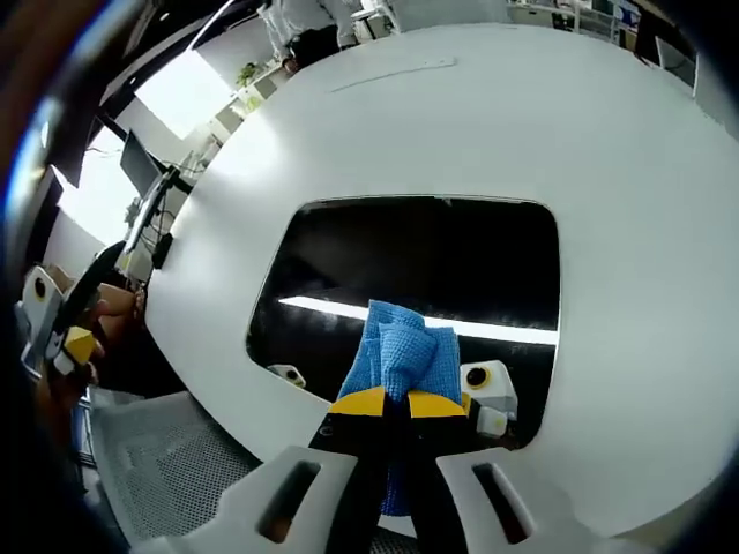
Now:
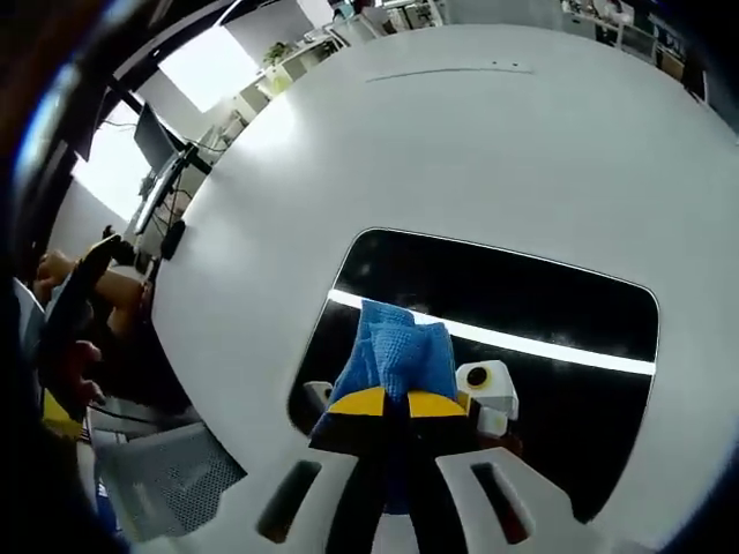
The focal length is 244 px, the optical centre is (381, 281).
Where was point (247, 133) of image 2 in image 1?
[223, 149]
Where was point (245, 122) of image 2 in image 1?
[221, 144]
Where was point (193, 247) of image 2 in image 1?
[180, 257]
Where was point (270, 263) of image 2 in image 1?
[242, 247]
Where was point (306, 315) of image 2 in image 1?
[265, 276]
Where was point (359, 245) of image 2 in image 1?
[302, 219]
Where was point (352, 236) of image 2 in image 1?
[298, 214]
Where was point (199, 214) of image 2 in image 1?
[184, 227]
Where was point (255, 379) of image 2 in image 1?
[229, 336]
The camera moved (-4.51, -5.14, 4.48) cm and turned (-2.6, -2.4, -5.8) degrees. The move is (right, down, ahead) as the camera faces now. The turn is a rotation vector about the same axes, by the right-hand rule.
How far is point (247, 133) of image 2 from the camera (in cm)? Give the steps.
Match in image 1: (223, 149)
Lens distortion: too large to triangulate
Estimated depth ≈ 50.1 cm
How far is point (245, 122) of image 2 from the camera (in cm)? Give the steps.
Match in image 1: (221, 144)
Lens distortion: too large to triangulate
Estimated depth ≈ 333.7 cm
